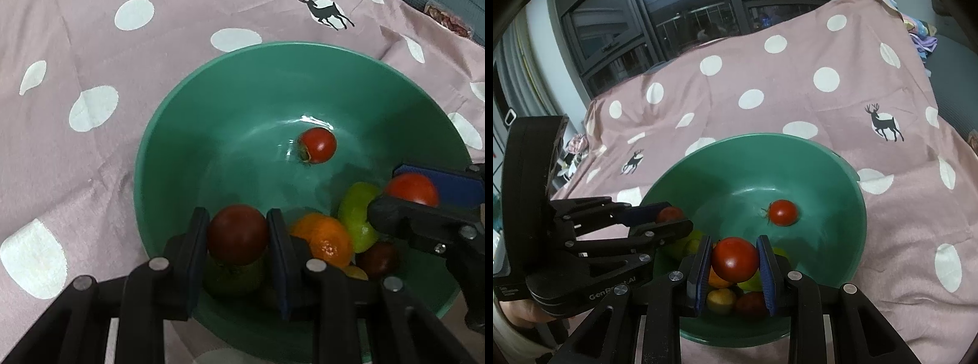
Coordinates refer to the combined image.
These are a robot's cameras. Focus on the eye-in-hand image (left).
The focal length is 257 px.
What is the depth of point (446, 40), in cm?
35.6
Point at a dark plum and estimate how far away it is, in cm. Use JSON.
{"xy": [380, 259], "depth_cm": 14.0}
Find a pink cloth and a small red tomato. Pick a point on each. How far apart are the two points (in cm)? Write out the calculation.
Pink cloth: at (93, 25), depth ≈ 33.3 cm
Small red tomato: at (317, 145), depth ≈ 19.4 cm
Difference in the image plane ≈ 36.3 cm
Depth difference = 33.3 − 19.4 = 13.9 cm
Straight-line distance = √(difference in the image plane² + depth difference²) = √(36.3² + 13.9²) = 38.9 cm
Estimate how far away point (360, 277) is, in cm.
12.3
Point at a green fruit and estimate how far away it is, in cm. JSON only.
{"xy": [357, 218], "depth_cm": 15.0}
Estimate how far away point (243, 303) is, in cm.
13.1
